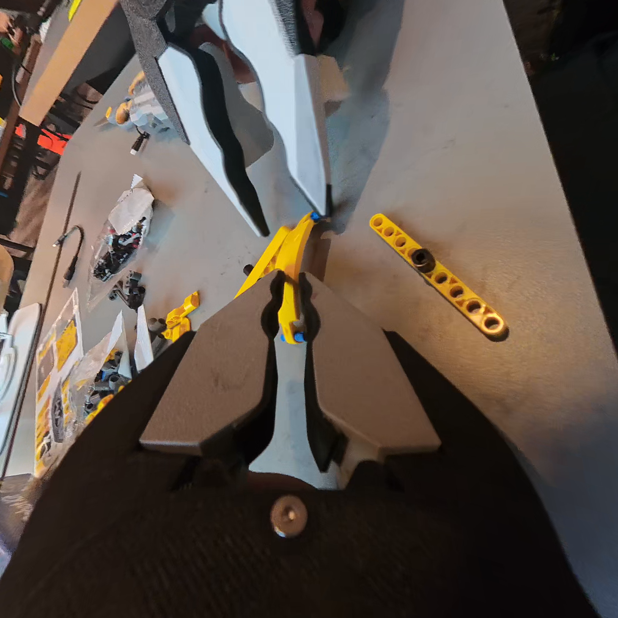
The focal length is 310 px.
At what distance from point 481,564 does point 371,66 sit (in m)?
0.220

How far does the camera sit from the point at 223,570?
0.145 ft

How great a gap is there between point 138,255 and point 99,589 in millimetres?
301

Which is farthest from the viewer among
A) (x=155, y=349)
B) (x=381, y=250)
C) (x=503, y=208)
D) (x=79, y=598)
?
(x=155, y=349)

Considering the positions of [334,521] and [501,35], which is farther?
[501,35]

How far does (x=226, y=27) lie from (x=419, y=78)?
0.315 ft

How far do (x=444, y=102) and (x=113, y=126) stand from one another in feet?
1.699

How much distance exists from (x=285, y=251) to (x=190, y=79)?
97 millimetres

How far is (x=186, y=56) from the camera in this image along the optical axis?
14.1cm

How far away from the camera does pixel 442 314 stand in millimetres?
125

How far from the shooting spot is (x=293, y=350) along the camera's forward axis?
16.2 cm

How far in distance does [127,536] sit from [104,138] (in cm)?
60.7

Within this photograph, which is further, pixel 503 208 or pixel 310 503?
pixel 503 208

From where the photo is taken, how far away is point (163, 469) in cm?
5.9

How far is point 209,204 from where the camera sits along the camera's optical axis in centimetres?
24.3

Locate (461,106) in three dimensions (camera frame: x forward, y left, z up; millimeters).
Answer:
(140, -68, 92)

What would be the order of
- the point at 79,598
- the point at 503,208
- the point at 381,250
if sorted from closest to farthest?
the point at 79,598
the point at 503,208
the point at 381,250

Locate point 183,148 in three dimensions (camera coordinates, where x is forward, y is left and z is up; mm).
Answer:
(294, 126, 160)

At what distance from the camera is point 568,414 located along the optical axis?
98 mm

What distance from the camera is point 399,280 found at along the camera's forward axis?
0.454ft

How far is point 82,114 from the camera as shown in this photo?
2850 millimetres

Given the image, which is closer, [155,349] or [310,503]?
[310,503]

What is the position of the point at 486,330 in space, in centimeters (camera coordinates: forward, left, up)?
(10.9, -6.0, -0.7)
